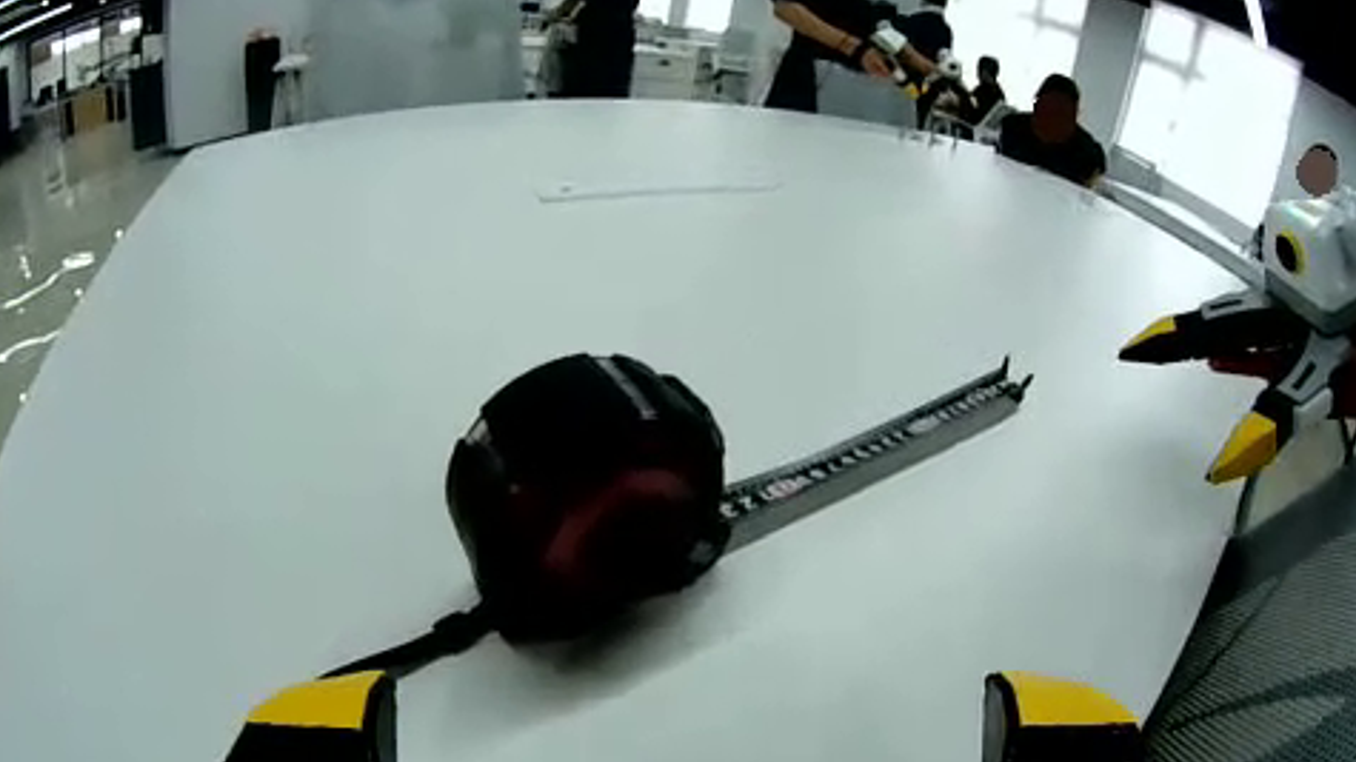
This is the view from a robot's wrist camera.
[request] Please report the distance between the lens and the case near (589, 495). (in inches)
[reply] 6 inches
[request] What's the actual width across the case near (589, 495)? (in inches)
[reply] 3 inches
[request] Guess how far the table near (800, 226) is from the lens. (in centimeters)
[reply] 58 centimeters
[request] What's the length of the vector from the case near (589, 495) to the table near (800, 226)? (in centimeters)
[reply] 48 centimeters
